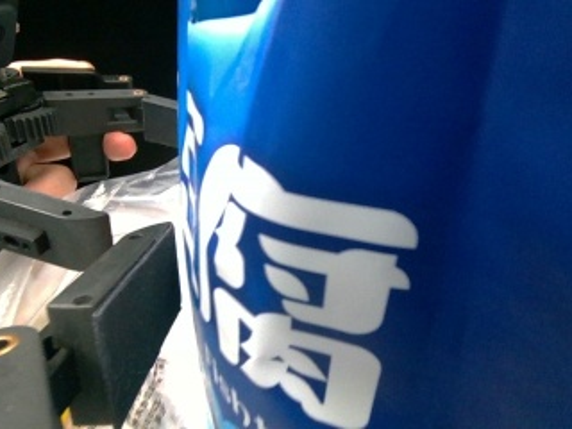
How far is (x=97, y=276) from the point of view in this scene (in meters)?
0.078

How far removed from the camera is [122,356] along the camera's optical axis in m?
0.075

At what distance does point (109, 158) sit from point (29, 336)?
151mm

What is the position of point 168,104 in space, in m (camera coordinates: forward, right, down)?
(0.199, -0.059, -0.056)

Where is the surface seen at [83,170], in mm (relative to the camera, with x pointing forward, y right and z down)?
(198, -102, -22)

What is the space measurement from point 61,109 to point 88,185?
42mm

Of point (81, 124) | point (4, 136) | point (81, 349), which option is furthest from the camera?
point (81, 124)

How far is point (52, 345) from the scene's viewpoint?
69 mm

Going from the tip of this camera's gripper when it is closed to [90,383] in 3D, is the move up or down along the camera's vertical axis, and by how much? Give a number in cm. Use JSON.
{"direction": "down", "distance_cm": 2.4}

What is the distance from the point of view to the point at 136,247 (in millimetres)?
90

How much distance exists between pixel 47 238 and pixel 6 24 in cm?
11.5

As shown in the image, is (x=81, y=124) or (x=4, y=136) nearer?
(x=4, y=136)

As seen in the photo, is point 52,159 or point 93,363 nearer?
point 93,363

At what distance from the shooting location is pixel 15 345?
0.215 ft

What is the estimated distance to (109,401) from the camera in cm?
7.1

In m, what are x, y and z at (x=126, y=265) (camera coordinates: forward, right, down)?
(0.082, -0.034, 0.011)

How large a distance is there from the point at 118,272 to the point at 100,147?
5.56 inches

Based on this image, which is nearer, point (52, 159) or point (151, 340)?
point (151, 340)

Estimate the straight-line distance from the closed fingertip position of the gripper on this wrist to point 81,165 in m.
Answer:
0.146

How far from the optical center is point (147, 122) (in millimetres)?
202

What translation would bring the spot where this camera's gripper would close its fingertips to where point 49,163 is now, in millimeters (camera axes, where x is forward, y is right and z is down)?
(81, -128, -32)

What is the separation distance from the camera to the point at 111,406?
0.234ft

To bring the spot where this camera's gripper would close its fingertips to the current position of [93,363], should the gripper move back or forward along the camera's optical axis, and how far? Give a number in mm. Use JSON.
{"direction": "back", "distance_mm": 43}

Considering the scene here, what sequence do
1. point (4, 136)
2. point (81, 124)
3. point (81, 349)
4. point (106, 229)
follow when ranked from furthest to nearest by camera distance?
1. point (81, 124)
2. point (4, 136)
3. point (106, 229)
4. point (81, 349)

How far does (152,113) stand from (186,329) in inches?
4.48

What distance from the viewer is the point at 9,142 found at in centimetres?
16.6

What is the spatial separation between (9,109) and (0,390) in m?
0.156
